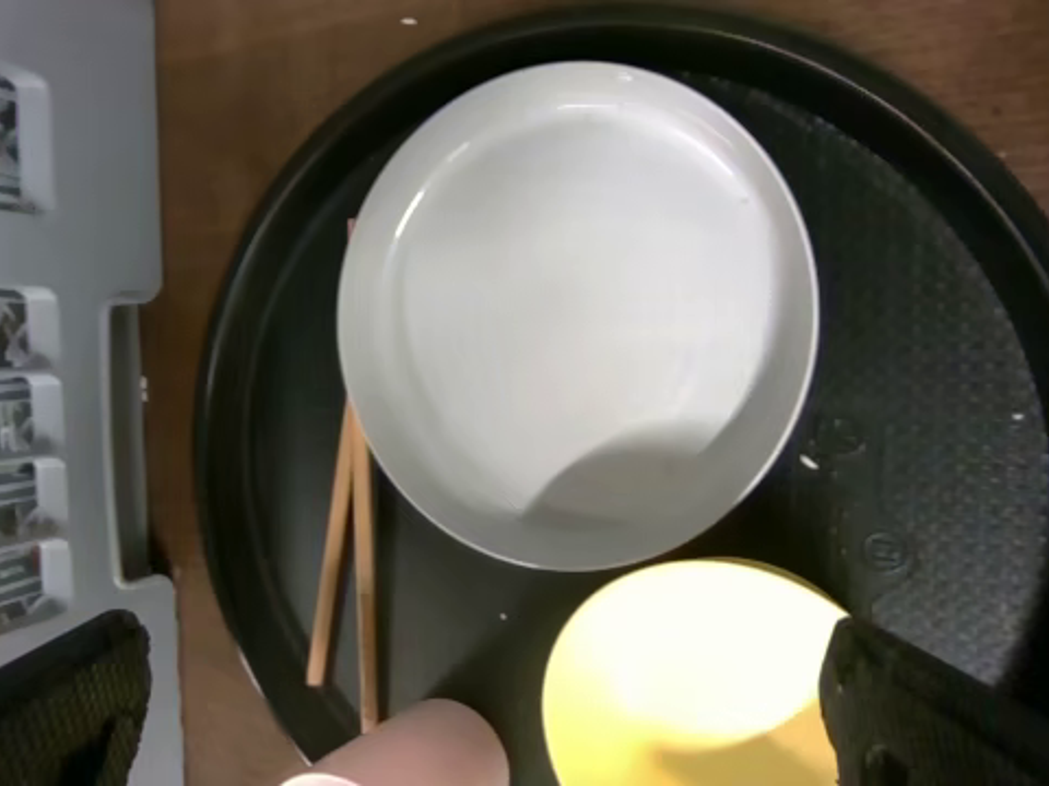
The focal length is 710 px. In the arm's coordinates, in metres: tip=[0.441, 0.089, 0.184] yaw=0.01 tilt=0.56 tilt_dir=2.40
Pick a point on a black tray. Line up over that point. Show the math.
Black tray: pixel (947, 503)
Where the gripper would land: (690, 461)
Gap right in the image ≈ 0.081 m
Gap up in the image ≈ -0.009 m
Image right, in the arm's axes = (cos(yaw), sin(yaw)) = (cos(0.01), sin(0.01)) = (1.000, 0.010)
Image up, in the arm's axes = (-sin(yaw), cos(yaw)) = (-0.010, 1.000)
Move = gap right × image right + gap up × image up = 0.081 × (1.000, 0.010) + (-0.009) × (-0.010, 1.000) = (0.081, -0.008) m
Target = tip + move = (0.441, 0.089) + (0.081, -0.008) = (0.522, 0.081) m
Length of the move = √(0.081² + (-0.008)²) = 0.081 m
Already lined up (within 0.02 m)? 0.081 ≥ 0.02, so no
